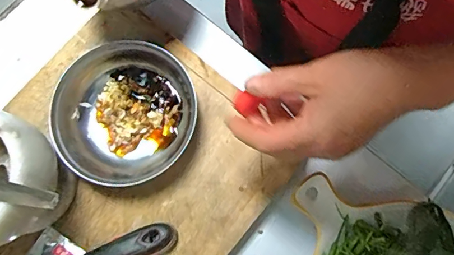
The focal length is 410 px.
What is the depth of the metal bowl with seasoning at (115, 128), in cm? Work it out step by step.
Edges: (49, 113), (197, 113)
Physical span ≈ 14.8 cm
Span in the image = 197 − 49 = 148 px
Distance = focal length × physical span / span in the image = 410 × 14.8 / 148 = 41.0 cm
